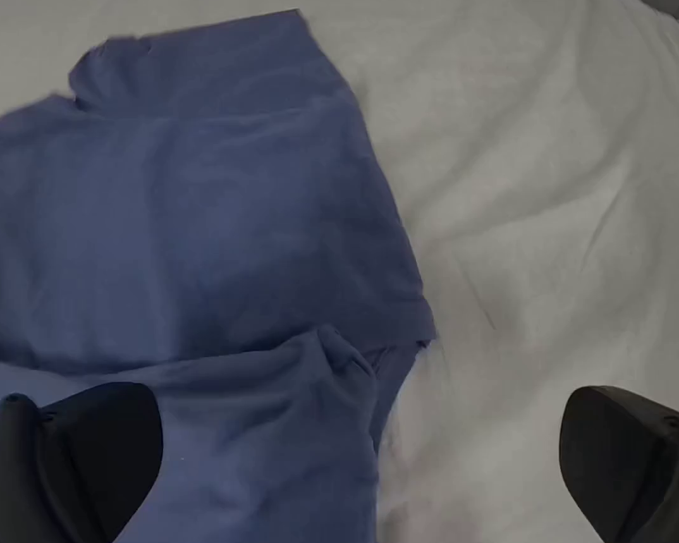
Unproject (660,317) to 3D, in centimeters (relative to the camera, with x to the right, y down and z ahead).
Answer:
(18.7, 3.5, 15.5)

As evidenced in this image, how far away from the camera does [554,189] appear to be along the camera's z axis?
0.192 metres

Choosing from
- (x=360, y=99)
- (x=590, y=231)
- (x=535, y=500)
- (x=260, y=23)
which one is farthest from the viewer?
(x=260, y=23)

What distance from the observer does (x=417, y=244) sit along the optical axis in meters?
0.183

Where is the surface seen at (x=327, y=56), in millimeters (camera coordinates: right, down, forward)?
(-11, -173, 255)

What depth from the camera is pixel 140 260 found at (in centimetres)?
22.1

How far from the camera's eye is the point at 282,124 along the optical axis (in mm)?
221

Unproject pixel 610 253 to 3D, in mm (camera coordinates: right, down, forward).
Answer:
(160, -5, 174)

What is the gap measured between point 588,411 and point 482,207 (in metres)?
0.131

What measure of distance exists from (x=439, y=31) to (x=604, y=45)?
19.3 cm

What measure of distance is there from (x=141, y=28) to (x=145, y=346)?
36.2 cm

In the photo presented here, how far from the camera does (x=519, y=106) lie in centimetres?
22.1

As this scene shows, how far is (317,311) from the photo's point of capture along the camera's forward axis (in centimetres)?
17.1

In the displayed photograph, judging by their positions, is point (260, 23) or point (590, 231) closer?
point (590, 231)

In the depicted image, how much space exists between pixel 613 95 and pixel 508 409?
27.9cm

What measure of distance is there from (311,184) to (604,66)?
308 millimetres

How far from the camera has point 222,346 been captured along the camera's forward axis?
0.652ft

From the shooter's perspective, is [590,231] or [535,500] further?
[590,231]

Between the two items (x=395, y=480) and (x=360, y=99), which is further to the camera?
(x=360, y=99)

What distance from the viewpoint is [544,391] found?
150 mm

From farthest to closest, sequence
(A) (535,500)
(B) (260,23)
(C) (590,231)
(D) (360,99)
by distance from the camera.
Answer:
(B) (260,23) > (D) (360,99) > (C) (590,231) > (A) (535,500)

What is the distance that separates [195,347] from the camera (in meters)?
0.202

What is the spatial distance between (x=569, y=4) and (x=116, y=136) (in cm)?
51.2
